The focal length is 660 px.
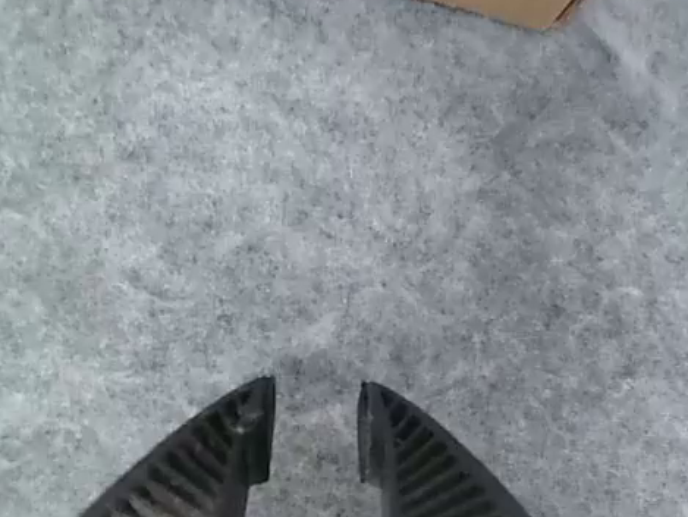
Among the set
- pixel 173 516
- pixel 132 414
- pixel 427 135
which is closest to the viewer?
pixel 173 516

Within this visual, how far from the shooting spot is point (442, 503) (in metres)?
0.097

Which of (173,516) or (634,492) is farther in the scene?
(634,492)

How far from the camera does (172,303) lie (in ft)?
0.455

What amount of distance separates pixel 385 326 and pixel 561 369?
0.042 m

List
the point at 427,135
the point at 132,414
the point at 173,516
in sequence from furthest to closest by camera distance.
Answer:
the point at 427,135, the point at 132,414, the point at 173,516

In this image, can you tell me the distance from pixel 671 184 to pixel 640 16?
43 mm

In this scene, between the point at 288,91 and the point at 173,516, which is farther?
the point at 288,91

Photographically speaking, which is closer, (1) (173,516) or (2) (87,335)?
(1) (173,516)

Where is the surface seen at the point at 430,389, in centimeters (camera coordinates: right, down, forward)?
(1.9, 2.9, 14.2)

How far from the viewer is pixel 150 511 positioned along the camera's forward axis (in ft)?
0.291

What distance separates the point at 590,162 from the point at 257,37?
83mm

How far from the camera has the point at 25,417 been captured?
130 millimetres

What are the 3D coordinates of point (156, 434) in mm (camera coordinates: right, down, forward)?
(-38, 35, 133)

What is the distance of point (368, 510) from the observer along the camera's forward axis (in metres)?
0.135

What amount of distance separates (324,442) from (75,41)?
102 mm

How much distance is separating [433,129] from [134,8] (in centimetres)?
7.2

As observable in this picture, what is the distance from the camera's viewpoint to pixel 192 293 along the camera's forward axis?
140mm

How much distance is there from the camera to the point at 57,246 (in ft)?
0.453

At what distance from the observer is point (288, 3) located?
15.7cm

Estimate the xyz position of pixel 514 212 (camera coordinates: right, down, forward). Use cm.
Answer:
(3.9, -1.1, 15.4)

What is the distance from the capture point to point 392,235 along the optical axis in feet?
0.487
